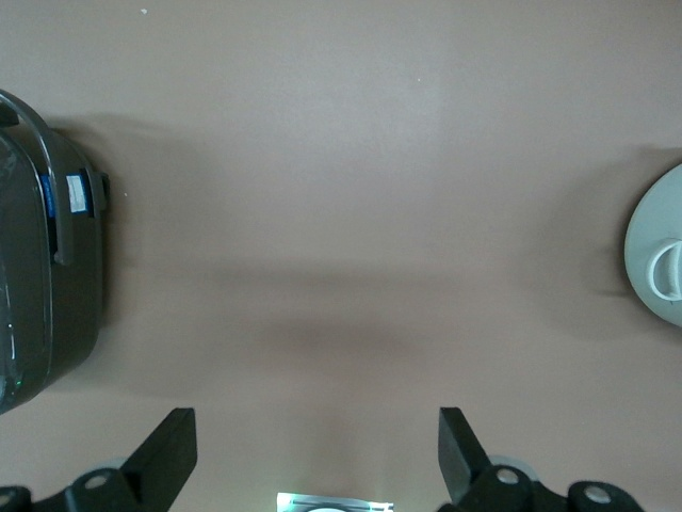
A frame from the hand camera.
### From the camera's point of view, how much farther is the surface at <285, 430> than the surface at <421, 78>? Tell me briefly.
Roughly 11.0 centimeters.

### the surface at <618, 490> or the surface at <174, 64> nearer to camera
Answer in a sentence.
The surface at <618, 490> is closer.

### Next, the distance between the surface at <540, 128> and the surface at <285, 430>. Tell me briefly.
Around 58.5 centimeters.

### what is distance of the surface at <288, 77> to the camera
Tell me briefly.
About 55.0 centimeters.

